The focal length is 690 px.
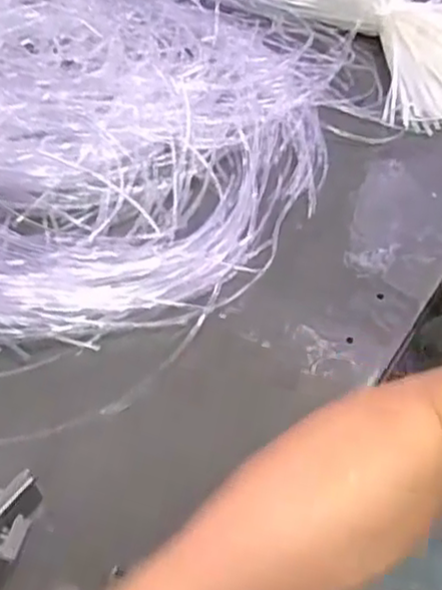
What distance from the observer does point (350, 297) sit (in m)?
0.641

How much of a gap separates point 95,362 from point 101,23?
0.434 m

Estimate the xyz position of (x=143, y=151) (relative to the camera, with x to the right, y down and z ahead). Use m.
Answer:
(-0.077, -0.144, 0.677)

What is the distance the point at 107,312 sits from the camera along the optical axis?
564 millimetres

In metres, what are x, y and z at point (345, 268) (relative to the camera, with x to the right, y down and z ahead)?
(0.119, -0.026, 0.655)

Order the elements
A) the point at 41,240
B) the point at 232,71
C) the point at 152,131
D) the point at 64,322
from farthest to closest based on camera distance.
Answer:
the point at 232,71, the point at 152,131, the point at 41,240, the point at 64,322

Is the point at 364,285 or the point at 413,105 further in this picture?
the point at 413,105

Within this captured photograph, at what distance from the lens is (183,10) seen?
85.1 cm

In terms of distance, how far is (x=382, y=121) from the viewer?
790mm

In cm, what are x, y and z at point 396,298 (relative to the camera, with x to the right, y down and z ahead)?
(16.5, 0.2, 64.3)

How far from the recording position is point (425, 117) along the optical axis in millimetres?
772

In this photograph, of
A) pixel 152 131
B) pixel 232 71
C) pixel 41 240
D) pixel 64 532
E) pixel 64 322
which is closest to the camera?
pixel 64 532

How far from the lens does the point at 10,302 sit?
0.555 m

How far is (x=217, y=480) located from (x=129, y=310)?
15.1 centimetres

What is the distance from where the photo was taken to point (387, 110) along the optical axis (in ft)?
2.614

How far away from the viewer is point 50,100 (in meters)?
0.695

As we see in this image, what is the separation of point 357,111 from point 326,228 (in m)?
0.192

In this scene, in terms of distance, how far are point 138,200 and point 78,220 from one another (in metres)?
0.061

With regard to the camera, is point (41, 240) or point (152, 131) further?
point (152, 131)

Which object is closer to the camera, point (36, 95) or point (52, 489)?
point (52, 489)

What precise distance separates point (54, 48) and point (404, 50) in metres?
0.422

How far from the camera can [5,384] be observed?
0.547 meters

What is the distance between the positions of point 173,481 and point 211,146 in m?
0.340
